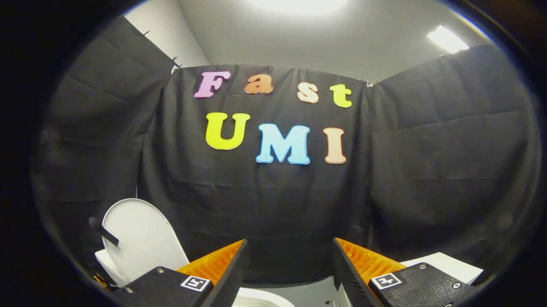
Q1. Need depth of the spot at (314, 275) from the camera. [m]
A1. 0.922

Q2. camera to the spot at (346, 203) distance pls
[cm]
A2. 105.5

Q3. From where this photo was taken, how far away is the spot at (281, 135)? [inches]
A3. 47.3

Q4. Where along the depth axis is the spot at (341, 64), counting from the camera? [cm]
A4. 255.5

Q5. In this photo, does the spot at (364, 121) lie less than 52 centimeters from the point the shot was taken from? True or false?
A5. False.

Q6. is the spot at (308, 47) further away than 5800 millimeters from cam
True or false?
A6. False.

